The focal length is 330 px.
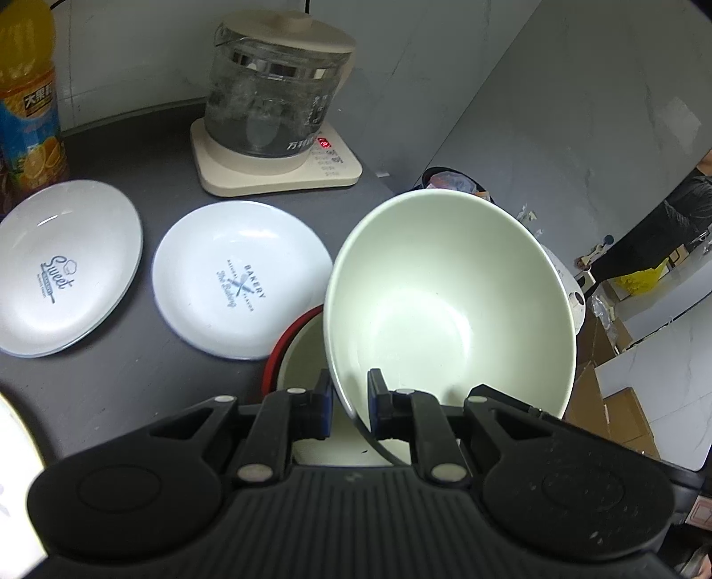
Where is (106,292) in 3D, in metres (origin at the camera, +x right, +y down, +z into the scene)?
(-0.221, -0.002, 0.235)

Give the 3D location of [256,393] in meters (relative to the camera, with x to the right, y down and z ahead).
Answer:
(-0.081, 0.083, 0.262)

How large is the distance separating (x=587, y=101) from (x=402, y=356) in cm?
85.7

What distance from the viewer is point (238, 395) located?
0.835 feet

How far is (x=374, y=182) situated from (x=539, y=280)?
0.352m

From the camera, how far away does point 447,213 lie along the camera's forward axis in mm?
177

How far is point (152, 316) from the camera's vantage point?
25.7 cm

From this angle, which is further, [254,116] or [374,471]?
[254,116]

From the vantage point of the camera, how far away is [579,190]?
2.272 ft

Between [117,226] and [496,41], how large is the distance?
907mm

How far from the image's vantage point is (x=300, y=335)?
0.209 m

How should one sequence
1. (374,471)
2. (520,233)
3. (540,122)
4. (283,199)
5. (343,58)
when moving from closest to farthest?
(374,471), (520,233), (343,58), (283,199), (540,122)

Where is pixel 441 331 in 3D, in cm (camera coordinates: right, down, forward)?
(5.7, 2.3, 20.7)

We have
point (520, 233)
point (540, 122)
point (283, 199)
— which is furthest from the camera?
point (540, 122)

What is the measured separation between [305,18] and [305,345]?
32.5 centimetres

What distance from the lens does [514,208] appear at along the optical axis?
2.826 ft

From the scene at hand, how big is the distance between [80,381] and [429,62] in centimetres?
80.0

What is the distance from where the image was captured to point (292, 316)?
30.3 centimetres

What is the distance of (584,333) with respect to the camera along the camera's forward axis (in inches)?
37.71

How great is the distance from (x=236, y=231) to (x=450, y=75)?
2.246 ft

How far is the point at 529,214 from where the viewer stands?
700 millimetres

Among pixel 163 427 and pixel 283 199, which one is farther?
pixel 283 199

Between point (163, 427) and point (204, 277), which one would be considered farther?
point (204, 277)
